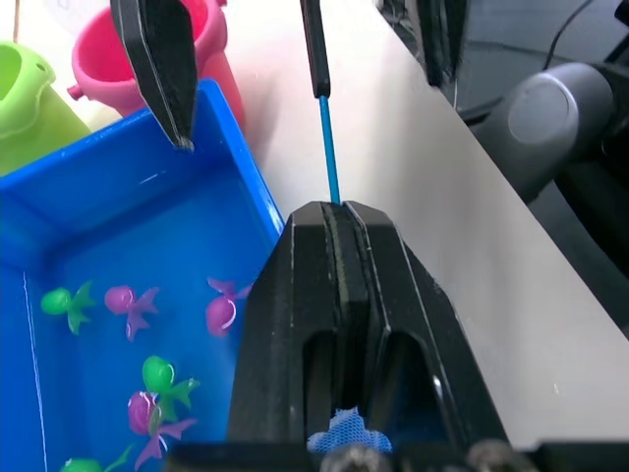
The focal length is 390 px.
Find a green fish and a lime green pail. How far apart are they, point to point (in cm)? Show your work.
Green fish: pixel (57, 302), depth ≈ 25.9 cm
Lime green pail: pixel (37, 122), depth ≈ 28.3 cm
Offset across the image ≈ 13.3 cm
Depth offset = 28.3 - 25.9 = 2.4 cm
Distance = √(offset across the image² + depth offset²) = √(13.3² + 2.4²) = 13.5 cm
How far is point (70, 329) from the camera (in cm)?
25.8
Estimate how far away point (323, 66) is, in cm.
10.1
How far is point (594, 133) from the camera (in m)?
0.36
